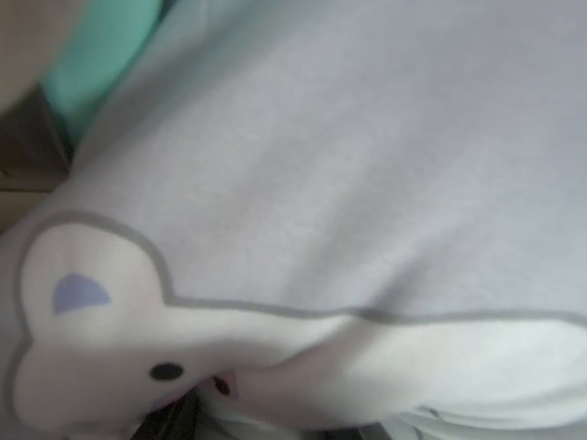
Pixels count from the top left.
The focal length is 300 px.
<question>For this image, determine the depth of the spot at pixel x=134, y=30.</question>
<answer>About 6 centimeters from the camera.</answer>
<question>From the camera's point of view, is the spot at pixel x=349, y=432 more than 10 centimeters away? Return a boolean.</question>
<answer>False</answer>
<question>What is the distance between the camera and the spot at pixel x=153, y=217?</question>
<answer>Looks like 6 centimeters.</answer>
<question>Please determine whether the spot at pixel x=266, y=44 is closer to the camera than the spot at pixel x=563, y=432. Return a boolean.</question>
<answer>True</answer>
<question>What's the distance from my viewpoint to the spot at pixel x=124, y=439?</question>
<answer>Depth: 7 centimeters.</answer>
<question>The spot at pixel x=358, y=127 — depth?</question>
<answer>Close to 6 centimeters.</answer>
